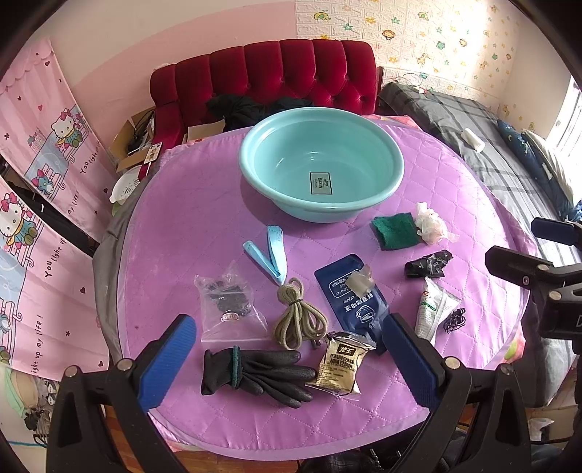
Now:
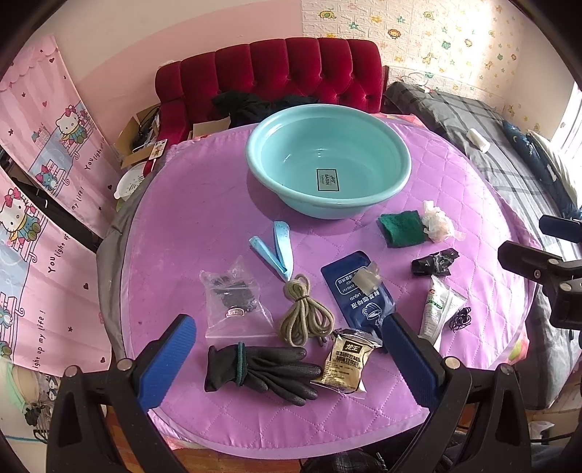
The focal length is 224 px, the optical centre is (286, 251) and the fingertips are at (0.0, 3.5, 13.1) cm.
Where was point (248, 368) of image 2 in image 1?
[243, 371]
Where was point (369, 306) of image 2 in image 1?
[362, 308]
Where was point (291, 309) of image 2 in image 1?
[285, 313]
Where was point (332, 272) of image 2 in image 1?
[325, 275]
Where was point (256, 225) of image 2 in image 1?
[250, 230]
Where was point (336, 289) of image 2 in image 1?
[330, 292]
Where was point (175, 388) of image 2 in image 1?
[173, 390]
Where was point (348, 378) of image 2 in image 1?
[342, 380]
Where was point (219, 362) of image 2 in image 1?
[215, 366]
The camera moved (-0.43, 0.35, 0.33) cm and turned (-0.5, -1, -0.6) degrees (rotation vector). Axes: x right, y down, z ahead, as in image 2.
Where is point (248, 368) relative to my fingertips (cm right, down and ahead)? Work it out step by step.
In image 1: (243, 371)
Lens distortion: too large to triangulate
Depth by eye ≈ 24.8 cm
Right of the camera ≈ -4.8 cm
Down from the camera ≈ 14.4 cm
From the fingertips = (right, down, depth) − fingertips = (-4.8, 14.4, 24.8) − (0.0, 3.5, 13.1) = (-4.8, 10.9, 11.7) cm
Between the fingers? no
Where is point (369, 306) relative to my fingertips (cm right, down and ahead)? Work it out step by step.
In image 1: (362, 308)
Lens distortion: small
Corrected for the turn = (362, 308) rotated by (0.5, 1, 0.6) degrees = (366, 307)
Shift in x = 366 − 369 = -3 px, too small to triangulate
Depth by eye ≈ 29.9 cm
Right of the camera ≈ 11.8 cm
Down from the camera ≈ 7.8 cm
From the fingertips = (right, down, depth) − fingertips = (11.8, 7.8, 29.9) − (0.0, 3.5, 13.1) = (11.8, 4.3, 16.8) cm
Between the fingers? no
